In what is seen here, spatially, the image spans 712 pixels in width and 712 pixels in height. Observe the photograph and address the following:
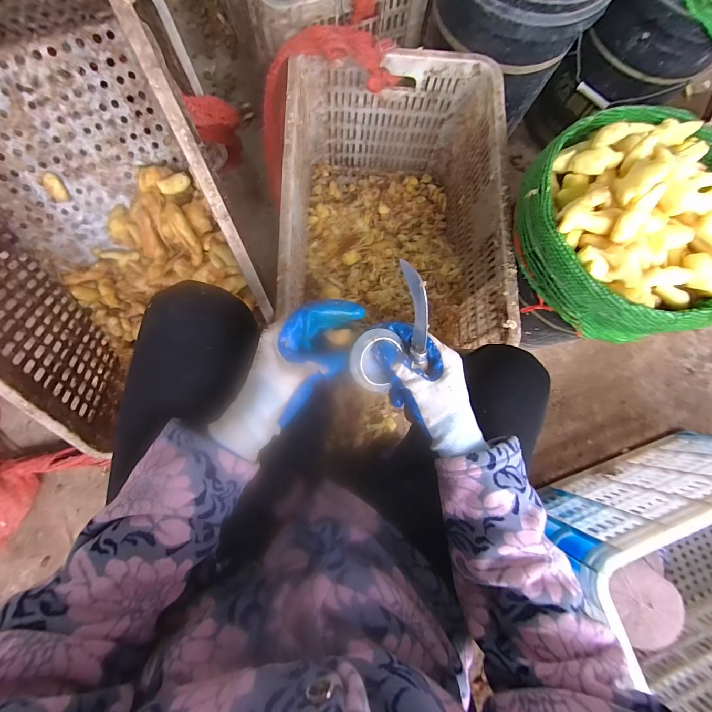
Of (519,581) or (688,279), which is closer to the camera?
(519,581)

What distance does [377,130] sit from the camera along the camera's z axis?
2.265 feet

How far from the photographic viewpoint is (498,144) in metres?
0.53

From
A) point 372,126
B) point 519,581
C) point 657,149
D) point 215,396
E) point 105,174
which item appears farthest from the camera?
point 372,126

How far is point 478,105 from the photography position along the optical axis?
1.988ft

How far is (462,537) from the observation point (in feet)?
1.01

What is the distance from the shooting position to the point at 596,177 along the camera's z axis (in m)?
0.43

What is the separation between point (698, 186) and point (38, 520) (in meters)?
1.24

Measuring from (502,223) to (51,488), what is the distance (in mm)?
995

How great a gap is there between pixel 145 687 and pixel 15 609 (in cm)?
10.9

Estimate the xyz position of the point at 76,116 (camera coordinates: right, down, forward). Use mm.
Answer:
(-403, -345, 474)

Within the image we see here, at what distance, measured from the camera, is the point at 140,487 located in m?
0.27

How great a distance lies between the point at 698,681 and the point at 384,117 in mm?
1171

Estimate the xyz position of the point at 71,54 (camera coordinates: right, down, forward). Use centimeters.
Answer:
(-38.0, -40.1, 43.7)

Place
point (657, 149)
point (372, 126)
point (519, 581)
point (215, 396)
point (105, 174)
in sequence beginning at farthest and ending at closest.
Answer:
point (372, 126), point (105, 174), point (657, 149), point (215, 396), point (519, 581)

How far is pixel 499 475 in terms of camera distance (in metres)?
0.29

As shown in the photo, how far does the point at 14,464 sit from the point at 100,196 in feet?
1.77

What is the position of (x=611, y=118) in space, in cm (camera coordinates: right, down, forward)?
(35.3, -32.9, 45.4)

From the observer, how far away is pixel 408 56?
0.55 metres

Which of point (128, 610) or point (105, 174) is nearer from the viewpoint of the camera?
point (128, 610)

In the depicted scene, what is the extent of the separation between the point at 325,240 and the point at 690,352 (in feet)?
2.98

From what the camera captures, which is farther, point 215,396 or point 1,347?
point 1,347

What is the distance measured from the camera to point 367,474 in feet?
2.35
